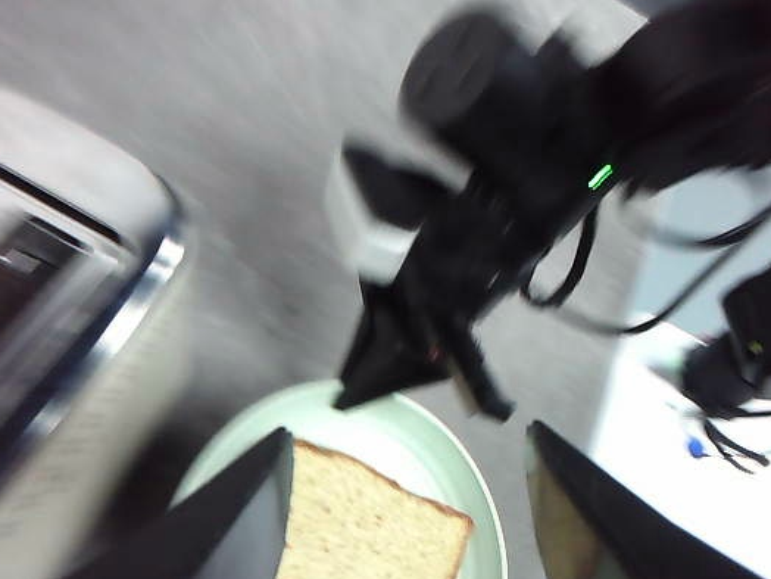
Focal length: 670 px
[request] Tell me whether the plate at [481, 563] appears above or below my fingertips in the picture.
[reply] below
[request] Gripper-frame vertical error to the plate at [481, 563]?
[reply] down by 22.6 cm
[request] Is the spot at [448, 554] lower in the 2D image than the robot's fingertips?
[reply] yes
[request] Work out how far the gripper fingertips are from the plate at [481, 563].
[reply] 31.2 cm
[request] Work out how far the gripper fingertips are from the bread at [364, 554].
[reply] 29.1 cm
